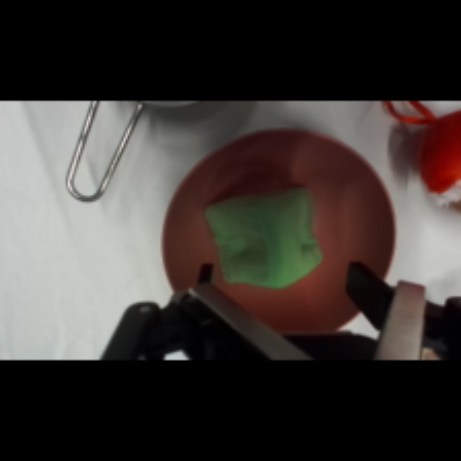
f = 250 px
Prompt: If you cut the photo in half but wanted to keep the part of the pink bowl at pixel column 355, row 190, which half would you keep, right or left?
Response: Right.

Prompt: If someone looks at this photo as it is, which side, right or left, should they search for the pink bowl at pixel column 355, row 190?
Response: Right.

